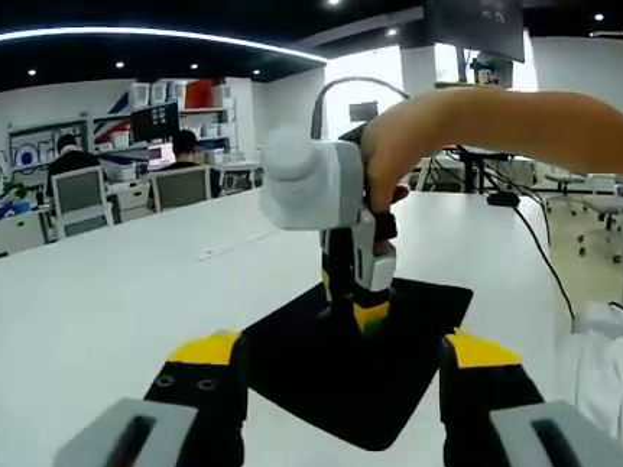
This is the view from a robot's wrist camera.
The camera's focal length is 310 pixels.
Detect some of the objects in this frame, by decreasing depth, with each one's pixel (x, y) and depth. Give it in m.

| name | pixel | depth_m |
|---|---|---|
| black monitor | [360, 112] | 5.289 |
| black monitor | [149, 123] | 2.565 |
| white office chair | [172, 188] | 1.906 |
| black square mat | [314, 363] | 0.255 |

